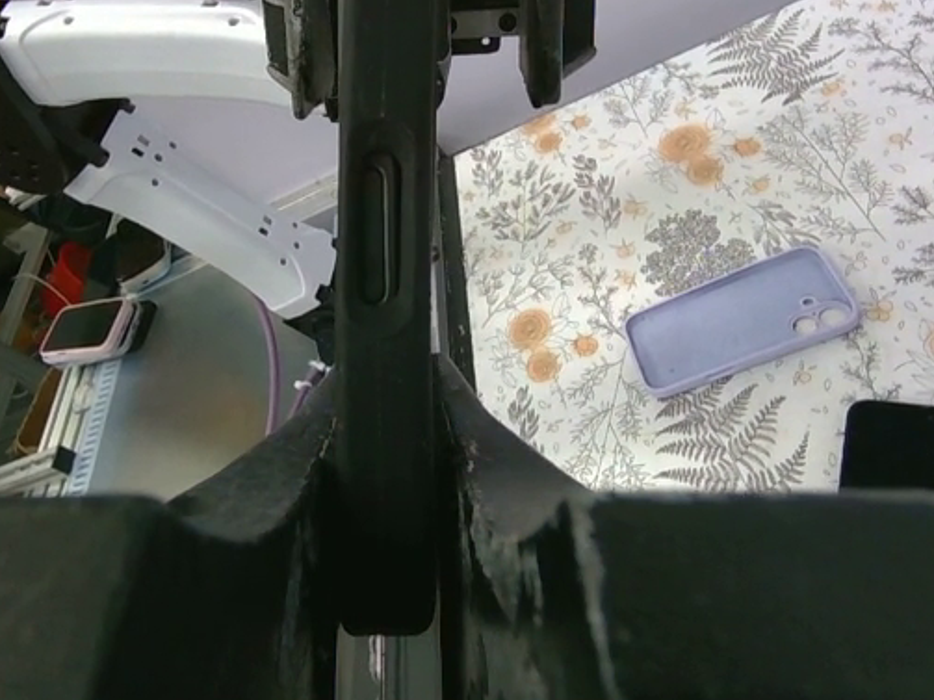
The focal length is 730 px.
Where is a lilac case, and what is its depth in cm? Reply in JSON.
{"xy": [786, 303], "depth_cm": 51.9}
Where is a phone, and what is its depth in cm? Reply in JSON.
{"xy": [91, 331], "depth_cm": 93.8}
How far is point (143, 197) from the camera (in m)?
0.489
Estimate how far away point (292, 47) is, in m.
0.176
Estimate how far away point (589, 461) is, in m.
0.537
